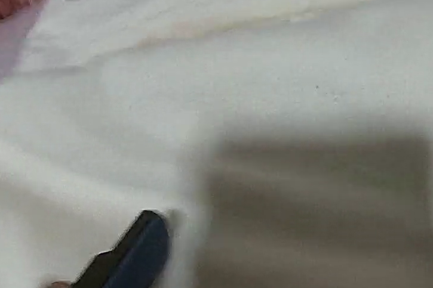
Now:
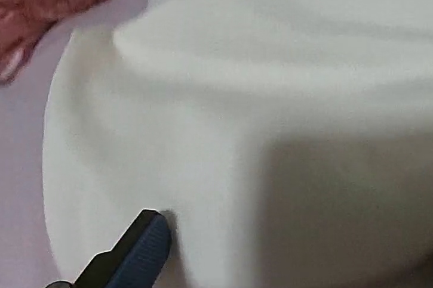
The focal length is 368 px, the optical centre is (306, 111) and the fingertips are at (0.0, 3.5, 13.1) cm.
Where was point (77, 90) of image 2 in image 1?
out of view
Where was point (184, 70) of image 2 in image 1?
[25, 171]
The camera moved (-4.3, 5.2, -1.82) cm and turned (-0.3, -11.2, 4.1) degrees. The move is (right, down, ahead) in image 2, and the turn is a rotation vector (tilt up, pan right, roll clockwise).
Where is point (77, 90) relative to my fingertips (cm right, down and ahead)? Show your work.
Same point in image 1: out of view, so can't triangulate
Depth ≈ 14.6 cm
Right of the camera ≈ -10.5 cm
Down from the camera ≈ -1.0 cm
From the fingertips = (right, down, depth) - fingertips = (-10.5, -1.0, 14.6) - (0.0, 3.5, 13.1) = (-10.5, -4.5, 1.5) cm
Between the fingers? no
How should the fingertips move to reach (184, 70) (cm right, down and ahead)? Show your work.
Same point in image 1: (25, 171)
Lens distortion: too large to triangulate
Depth ≈ 15.5 cm
Right of the camera ≈ -5.4 cm
Down from the camera ≈ -1.8 cm
From the fingertips = (right, down, depth) - fingertips = (-5.4, -1.8, 15.5) - (0.0, 3.5, 13.1) = (-5.4, -5.3, 2.4) cm
Between the fingers? no
